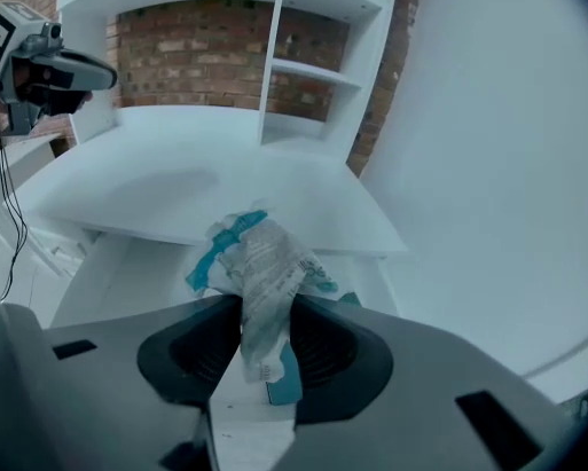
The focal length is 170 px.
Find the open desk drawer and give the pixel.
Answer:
[119,266]

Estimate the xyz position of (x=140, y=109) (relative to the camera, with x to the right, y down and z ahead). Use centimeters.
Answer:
(-63.9, -52.4, 44.0)

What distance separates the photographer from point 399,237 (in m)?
0.354

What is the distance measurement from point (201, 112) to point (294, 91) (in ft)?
1.303

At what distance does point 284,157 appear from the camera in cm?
47.9

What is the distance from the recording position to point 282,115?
60.0 centimetres

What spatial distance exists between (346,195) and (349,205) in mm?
40

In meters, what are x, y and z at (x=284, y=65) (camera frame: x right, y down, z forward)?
(-0.008, -0.412, 0.308)

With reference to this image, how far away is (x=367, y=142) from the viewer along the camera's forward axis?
80.2cm

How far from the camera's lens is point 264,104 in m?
0.386

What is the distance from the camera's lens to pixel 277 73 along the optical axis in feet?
1.693

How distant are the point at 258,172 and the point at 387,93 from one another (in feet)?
2.534

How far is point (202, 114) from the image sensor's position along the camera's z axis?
52.2 cm

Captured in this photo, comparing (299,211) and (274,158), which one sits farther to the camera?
(274,158)

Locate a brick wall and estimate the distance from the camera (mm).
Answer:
[200, 61], 416 mm

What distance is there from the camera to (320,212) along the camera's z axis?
344 mm

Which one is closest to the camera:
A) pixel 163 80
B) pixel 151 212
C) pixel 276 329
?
pixel 276 329

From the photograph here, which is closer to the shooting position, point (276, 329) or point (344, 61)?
point (276, 329)

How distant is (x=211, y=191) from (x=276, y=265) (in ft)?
0.916
